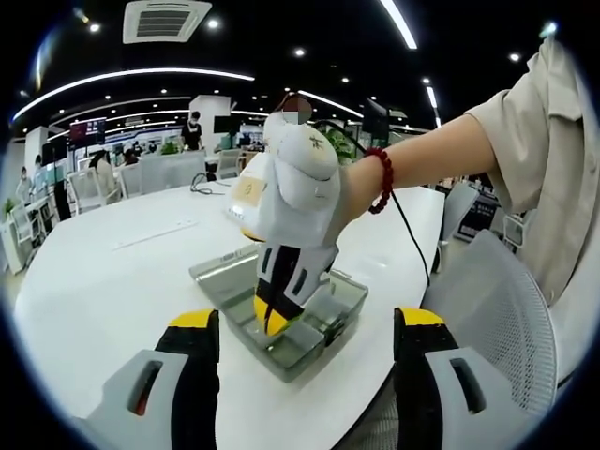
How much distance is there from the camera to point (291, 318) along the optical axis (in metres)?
0.17

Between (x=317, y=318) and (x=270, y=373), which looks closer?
(x=270, y=373)

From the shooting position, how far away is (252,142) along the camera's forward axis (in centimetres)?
540.4

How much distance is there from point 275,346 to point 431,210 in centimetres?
96.5

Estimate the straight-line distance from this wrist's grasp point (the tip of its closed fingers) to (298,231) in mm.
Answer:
55

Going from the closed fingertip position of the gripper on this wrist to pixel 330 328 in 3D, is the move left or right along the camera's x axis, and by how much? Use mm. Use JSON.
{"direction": "right", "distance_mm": 24}

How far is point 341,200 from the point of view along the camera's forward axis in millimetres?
135

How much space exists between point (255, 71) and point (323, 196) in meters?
5.16

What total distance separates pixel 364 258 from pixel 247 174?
0.36m

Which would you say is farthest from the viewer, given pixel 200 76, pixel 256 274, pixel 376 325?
pixel 200 76

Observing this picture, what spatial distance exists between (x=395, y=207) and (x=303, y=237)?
2.672ft

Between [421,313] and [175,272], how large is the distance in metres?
0.38

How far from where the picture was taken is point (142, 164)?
0.80 meters

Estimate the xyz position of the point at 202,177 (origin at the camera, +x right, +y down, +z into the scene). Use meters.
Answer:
(-0.550, -0.251, 0.947)

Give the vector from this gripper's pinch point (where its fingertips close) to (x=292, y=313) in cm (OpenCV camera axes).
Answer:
(-1.4, 2.3, 5.1)

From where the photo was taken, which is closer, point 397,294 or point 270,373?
point 270,373

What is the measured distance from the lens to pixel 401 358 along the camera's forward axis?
6.8 centimetres

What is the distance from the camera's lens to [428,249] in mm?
462

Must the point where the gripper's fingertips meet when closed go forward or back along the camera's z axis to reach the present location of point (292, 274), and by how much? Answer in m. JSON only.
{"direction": "forward", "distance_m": 0.062}

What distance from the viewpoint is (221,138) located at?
341.1cm

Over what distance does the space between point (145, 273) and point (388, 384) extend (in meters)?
0.43

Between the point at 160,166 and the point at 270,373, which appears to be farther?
the point at 160,166

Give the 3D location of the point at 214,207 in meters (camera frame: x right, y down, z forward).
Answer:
(-0.326, -0.059, 0.657)

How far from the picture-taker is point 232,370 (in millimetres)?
164

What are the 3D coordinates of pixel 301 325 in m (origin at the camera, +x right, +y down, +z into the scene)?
(-0.005, 0.136, 0.240)

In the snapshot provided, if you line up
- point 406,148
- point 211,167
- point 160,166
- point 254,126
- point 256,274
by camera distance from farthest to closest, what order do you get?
point 254,126, point 211,167, point 160,166, point 256,274, point 406,148

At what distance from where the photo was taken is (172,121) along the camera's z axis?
175.51 inches
